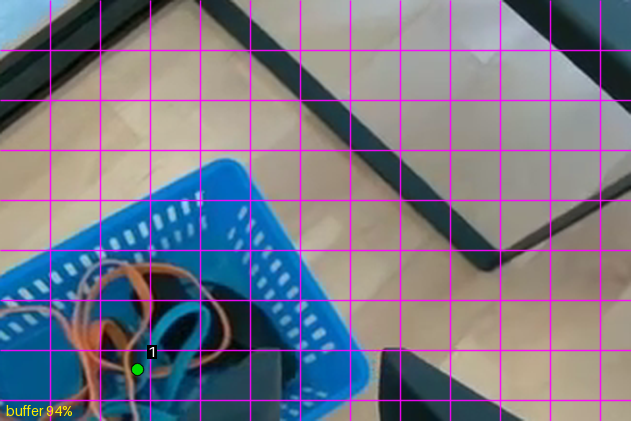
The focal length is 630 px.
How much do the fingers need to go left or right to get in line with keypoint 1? 6.8 cm to the left
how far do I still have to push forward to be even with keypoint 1 ~14.2 cm
